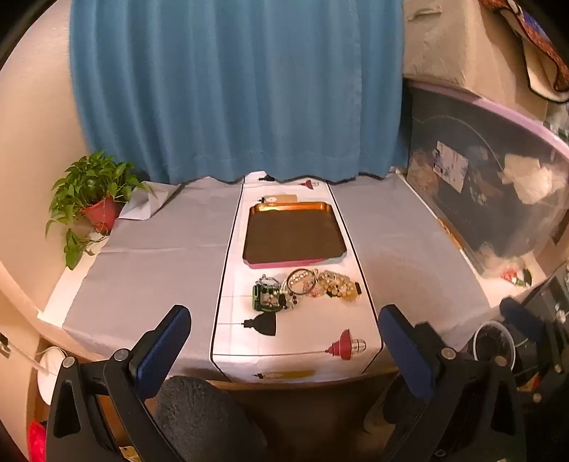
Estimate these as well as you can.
The distance from the camera to point (242, 201) is 29 inches.
The scene depth at point (130, 293) is 18 inches.
The image puts point (359, 264) at a depth of 20 inches.
Point (337, 362) sits 14 inches from the camera.
Measured from the camera, the closer of point (196, 340) and point (172, 231) is point (196, 340).
Along the camera's viewing axis, point (283, 369) is 14 inches out.
Point (196, 340) and point (130, 293) are 10 inches apart.
